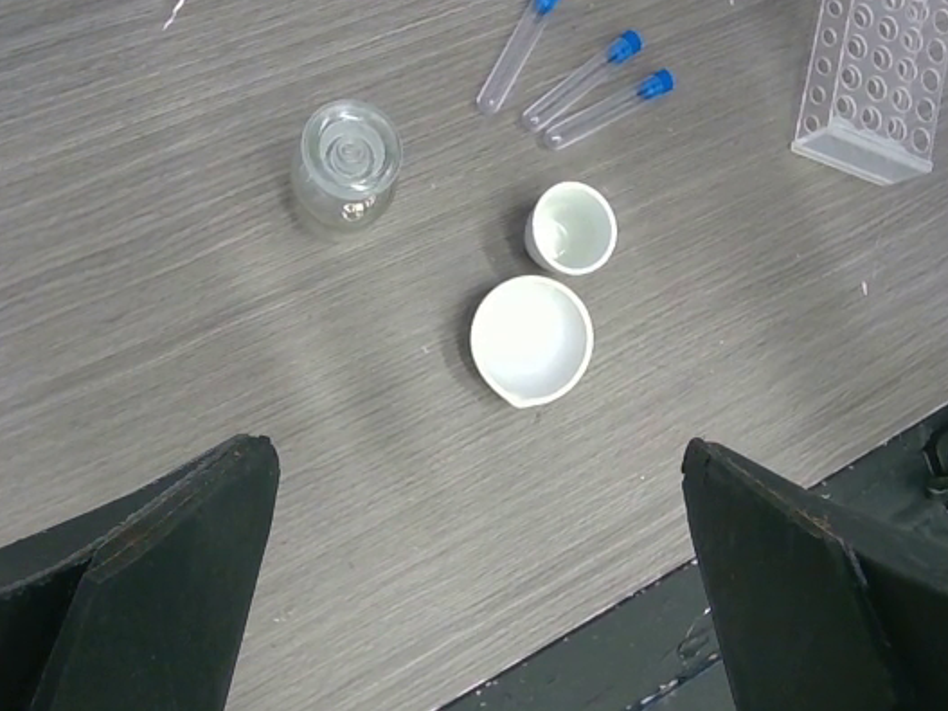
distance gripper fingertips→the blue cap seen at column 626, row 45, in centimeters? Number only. 32
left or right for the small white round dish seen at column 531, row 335 right
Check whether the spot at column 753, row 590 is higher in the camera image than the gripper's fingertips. no
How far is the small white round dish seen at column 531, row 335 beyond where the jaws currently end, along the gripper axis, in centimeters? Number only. 17
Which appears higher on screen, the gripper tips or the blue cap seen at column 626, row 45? the blue cap seen at column 626, row 45
